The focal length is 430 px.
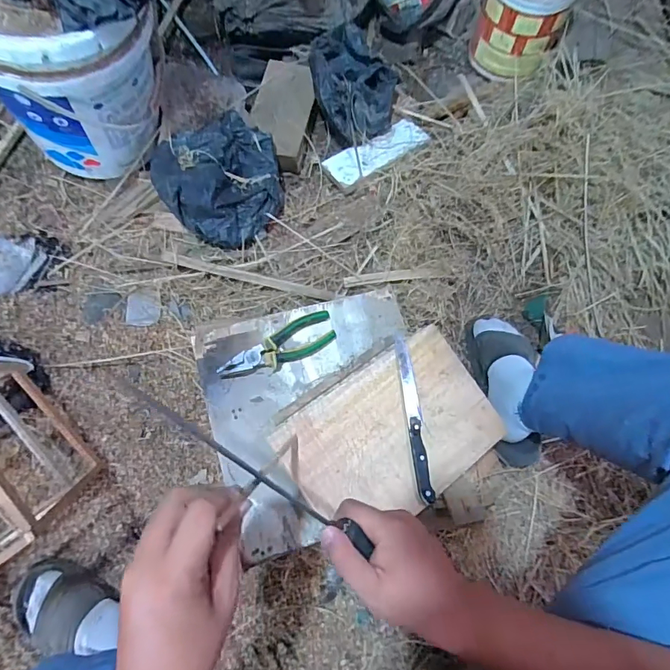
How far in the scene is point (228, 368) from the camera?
1.893 feet

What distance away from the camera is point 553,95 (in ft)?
2.785

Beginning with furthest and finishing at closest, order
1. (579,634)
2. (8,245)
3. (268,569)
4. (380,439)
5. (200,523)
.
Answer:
(8,245), (268,569), (380,439), (579,634), (200,523)

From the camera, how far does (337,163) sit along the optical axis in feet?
2.960

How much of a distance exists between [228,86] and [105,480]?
31.45 inches

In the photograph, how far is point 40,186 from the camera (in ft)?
2.987

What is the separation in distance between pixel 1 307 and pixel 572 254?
106.3cm

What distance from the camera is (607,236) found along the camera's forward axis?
81.2cm

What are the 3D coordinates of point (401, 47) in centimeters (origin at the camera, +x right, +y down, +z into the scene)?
(15.2, -65.6, 99.0)

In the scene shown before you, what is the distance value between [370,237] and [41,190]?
694 mm

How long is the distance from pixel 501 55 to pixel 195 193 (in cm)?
70.9

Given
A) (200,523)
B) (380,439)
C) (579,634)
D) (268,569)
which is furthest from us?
(268,569)

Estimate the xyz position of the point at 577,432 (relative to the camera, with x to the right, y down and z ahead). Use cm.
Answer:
(31.8, 12.8, 56.9)

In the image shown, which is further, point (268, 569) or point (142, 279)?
point (142, 279)

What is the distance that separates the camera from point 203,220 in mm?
818

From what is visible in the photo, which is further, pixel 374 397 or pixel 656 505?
pixel 374 397

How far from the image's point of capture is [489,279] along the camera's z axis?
899 millimetres

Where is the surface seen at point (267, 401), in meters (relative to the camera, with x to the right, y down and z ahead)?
(-0.092, 0.090, 0.593)

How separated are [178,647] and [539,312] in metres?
0.803

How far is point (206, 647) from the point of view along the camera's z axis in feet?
0.895

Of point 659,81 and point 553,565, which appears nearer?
point 553,565

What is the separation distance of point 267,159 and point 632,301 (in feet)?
2.439

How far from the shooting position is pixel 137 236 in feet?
2.942
